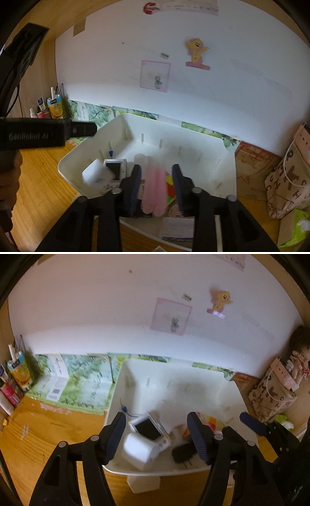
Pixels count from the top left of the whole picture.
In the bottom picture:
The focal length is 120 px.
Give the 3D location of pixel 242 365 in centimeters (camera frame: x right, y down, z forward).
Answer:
(27.2, -5.7, 29.6)

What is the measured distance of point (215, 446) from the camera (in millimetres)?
63

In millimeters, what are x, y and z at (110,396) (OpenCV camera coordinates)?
(-122, 34, 306)

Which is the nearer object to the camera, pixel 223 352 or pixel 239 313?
pixel 239 313

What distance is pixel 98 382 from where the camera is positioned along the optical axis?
329 mm

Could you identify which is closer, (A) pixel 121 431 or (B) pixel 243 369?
(A) pixel 121 431

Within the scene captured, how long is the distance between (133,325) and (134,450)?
0.241 meters

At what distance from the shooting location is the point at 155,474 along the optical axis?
0.130 metres

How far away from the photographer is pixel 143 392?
13.07 inches

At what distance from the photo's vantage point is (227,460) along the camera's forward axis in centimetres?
4.8

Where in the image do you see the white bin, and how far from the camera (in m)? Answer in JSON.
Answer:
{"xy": [229, 393], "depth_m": 0.310}

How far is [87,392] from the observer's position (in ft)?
0.985

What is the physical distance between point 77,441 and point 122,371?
0.199 m

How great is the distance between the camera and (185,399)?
1.112ft

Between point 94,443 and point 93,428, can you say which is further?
point 93,428

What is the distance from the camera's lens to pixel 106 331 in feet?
0.749

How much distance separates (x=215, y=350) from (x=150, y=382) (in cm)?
19.6

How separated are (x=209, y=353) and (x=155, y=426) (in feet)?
0.715
